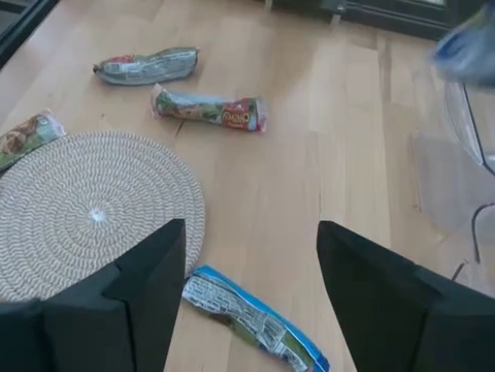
Measured along the approach axis, the fingertips are short of the blue bar at (246, 316) by 11 centimetres.
On the wrist cam picture, the blue bar at (246, 316) is away from where the fingers aim, vertically, by 13 centimetres down.
